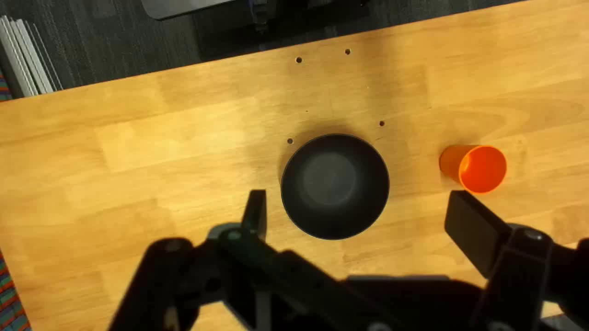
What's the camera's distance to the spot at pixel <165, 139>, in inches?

22 in.

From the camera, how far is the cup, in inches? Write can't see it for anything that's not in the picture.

23 in.

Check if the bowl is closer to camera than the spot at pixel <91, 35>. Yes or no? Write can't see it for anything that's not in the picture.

Yes.

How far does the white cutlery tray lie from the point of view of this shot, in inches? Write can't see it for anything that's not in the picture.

can't see it

